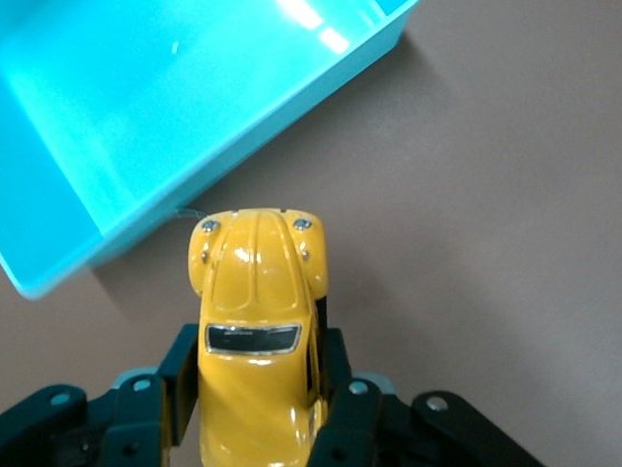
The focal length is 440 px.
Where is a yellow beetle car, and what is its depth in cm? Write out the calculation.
Position in the image: (256, 264)
Endpoints: (198, 337), (318, 337)
Size in the image = 318 - 198 = 120 px
Real size ~ 3.9 cm
Depth = focal length * real size / size in the image = 440 * 3.9 / 120 = 14.3 cm
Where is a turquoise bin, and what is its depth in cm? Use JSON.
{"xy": [110, 65], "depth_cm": 38.6}
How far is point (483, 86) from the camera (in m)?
0.323
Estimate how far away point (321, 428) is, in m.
0.094
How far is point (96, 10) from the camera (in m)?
0.387
